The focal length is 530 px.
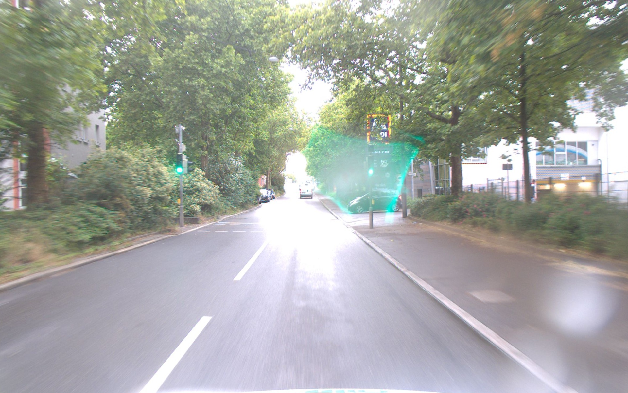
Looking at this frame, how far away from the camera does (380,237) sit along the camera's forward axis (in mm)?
18735

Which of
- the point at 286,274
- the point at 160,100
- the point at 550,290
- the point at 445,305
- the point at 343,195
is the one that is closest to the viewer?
the point at 445,305

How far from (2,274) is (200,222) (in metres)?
16.8

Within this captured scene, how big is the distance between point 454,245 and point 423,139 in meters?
9.35

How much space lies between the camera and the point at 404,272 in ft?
34.4

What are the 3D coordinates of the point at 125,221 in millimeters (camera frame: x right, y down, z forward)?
(-5452, 751, 14901)

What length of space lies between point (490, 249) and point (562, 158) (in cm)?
3830

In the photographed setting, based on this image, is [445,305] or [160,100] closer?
[445,305]

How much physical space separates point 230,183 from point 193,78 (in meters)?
11.5

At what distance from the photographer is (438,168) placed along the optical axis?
4602 centimetres

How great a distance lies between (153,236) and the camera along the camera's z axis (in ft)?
54.9

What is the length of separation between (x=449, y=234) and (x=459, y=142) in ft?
18.0

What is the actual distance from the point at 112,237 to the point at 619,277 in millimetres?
11793

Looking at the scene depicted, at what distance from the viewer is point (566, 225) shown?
1210 cm

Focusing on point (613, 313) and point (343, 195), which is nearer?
point (613, 313)

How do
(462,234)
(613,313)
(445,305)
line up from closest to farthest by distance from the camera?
(613,313), (445,305), (462,234)

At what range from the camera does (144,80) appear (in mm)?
36740

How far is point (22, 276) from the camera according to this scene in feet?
28.1

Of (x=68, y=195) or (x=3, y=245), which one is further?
(x=68, y=195)

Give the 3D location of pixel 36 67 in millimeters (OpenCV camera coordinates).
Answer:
(-5127, -2170, 9561)

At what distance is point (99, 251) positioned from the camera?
1259 centimetres

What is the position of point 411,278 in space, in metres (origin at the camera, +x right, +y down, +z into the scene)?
(1.74, 1.51, 9.89)

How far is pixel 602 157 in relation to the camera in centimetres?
4758
